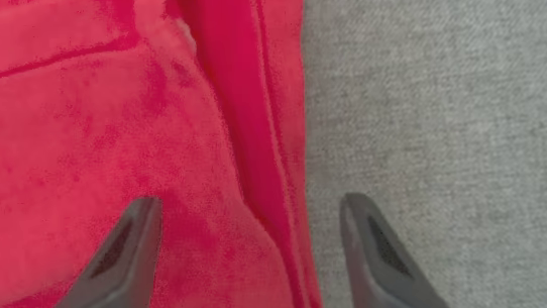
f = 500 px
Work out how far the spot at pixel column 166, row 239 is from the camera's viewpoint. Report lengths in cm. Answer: Depth: 11.4cm.
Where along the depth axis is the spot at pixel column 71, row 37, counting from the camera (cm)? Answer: Close to 11.7cm.
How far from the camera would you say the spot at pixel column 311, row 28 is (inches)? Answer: The spot at pixel column 311, row 28 sits about 4.5in away.
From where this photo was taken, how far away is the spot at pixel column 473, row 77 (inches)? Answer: Depth: 4.3in.
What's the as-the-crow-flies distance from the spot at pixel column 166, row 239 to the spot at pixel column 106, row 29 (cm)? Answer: 5.0cm or so.
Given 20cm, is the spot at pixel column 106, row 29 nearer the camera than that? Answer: yes
